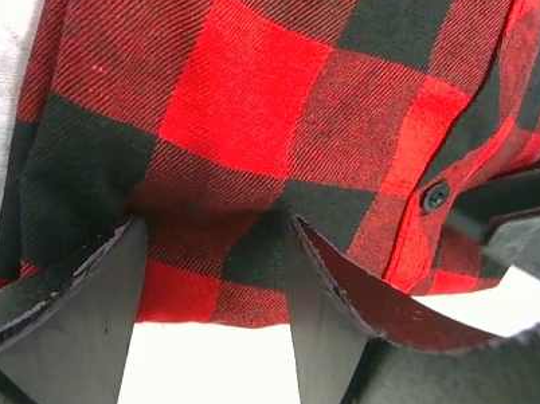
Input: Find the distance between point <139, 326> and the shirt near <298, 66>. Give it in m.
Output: 0.093m
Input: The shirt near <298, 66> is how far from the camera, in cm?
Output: 15.2cm
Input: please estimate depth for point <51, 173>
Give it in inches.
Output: 4.9in
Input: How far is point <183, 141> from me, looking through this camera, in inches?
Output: 5.5in
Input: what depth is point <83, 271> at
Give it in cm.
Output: 9.9cm
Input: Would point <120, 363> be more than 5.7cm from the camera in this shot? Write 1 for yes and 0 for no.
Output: 1
